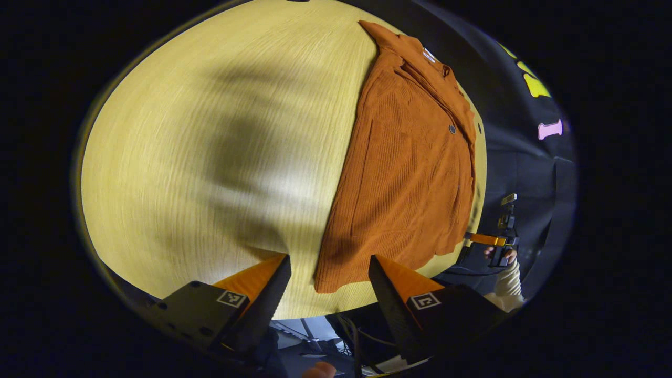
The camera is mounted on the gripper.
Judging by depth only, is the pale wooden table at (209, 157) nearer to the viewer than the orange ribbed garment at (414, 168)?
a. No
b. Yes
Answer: b
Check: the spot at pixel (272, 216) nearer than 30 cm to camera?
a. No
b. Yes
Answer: b
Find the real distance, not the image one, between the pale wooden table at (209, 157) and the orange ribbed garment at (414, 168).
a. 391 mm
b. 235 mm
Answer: b
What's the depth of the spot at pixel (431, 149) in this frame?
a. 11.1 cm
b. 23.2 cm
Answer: b
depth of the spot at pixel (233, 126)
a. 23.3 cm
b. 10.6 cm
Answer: b
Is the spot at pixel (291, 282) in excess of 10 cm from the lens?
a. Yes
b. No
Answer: a
